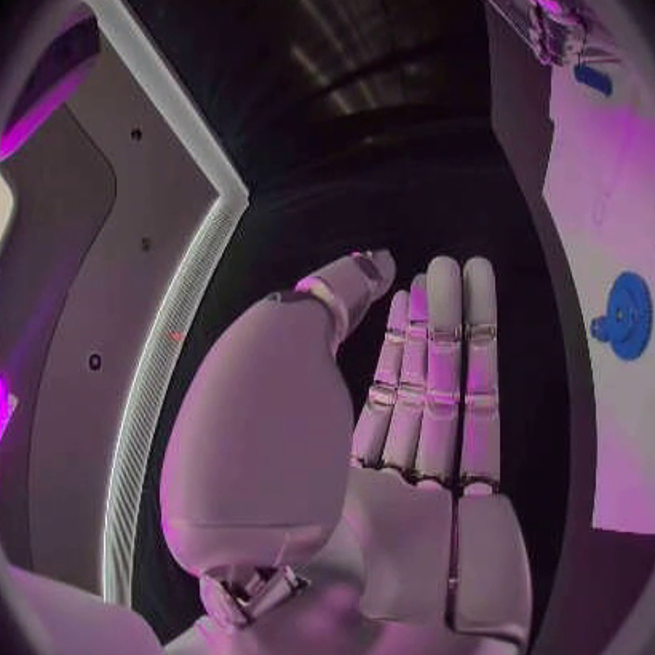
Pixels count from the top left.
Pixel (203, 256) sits 1.5m from the camera.
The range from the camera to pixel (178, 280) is 1.4m.
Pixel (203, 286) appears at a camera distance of 1.5m.
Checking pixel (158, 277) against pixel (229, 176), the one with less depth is pixel (158, 277).
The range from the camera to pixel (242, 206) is 1.7m.
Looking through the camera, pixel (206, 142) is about 1.4m away.
